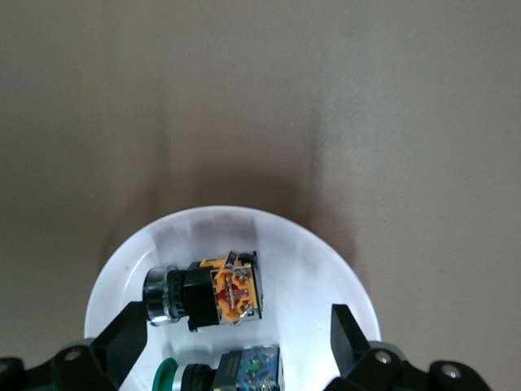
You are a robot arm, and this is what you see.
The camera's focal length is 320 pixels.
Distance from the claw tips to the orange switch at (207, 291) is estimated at 2.3 centimetres.
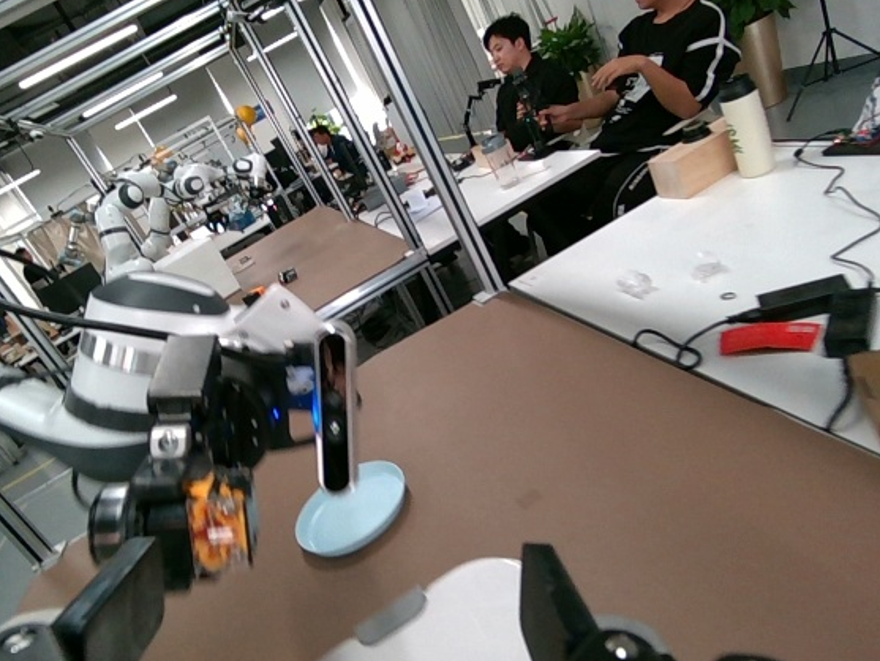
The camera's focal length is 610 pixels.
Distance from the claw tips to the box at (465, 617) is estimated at 35.8 centimetres.
